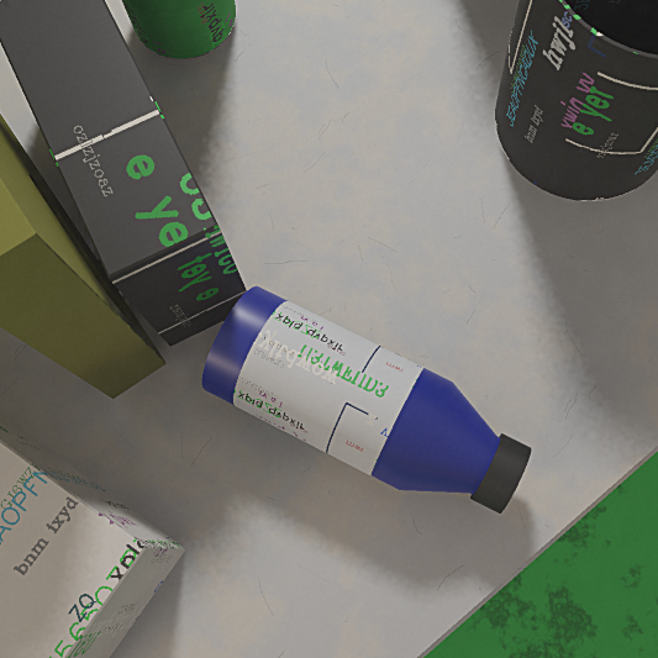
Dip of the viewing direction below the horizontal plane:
75°
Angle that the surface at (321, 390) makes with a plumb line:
75°
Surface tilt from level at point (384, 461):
51°
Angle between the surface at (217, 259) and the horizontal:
90°
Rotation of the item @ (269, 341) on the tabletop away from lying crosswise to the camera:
28°
